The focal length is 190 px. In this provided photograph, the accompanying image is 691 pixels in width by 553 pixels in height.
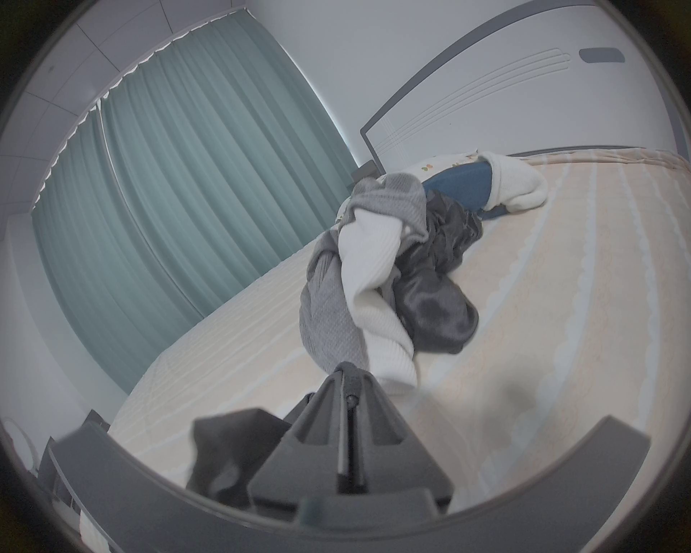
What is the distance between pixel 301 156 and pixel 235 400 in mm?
1505

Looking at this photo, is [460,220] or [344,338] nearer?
[344,338]

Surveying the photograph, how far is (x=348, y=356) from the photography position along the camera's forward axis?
143 mm

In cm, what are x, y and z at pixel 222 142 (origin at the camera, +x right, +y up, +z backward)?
(-88.2, 96.9, -101.2)

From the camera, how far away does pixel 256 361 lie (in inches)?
10.81

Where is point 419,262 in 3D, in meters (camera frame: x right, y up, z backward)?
(0.066, 0.013, -0.157)

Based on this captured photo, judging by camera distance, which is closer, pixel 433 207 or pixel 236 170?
pixel 433 207

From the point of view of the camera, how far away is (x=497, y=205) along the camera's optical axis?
0.243 metres

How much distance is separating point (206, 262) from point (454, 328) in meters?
1.544

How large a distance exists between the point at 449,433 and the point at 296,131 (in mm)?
1678

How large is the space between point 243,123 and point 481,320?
1697mm

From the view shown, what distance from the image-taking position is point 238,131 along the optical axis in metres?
1.026

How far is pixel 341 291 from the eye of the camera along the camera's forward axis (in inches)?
6.84

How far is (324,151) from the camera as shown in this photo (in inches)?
50.52

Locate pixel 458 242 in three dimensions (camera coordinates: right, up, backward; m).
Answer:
(0.160, 0.049, -0.236)

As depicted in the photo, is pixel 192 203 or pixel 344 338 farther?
pixel 192 203

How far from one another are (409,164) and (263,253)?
113.3 centimetres

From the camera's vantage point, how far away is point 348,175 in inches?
54.84

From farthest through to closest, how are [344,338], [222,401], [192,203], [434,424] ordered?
[192,203] → [222,401] → [344,338] → [434,424]

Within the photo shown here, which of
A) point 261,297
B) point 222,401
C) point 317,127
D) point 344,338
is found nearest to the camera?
point 344,338

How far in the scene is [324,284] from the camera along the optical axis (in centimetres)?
18.9

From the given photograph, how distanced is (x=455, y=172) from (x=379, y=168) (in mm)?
1030

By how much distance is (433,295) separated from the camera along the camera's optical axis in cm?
14.2
